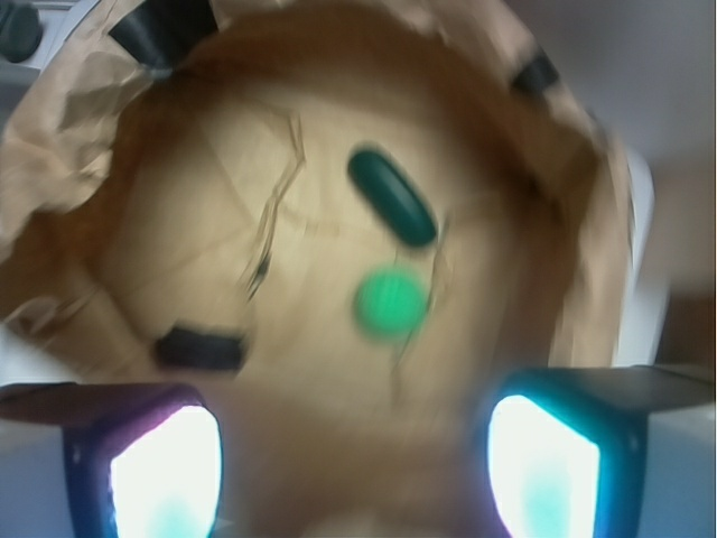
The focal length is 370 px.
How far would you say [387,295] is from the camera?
0.866 ft

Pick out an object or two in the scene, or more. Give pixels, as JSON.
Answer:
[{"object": "plastic pickle", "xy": [393, 197]}]

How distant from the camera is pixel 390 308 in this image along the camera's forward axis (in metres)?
0.264
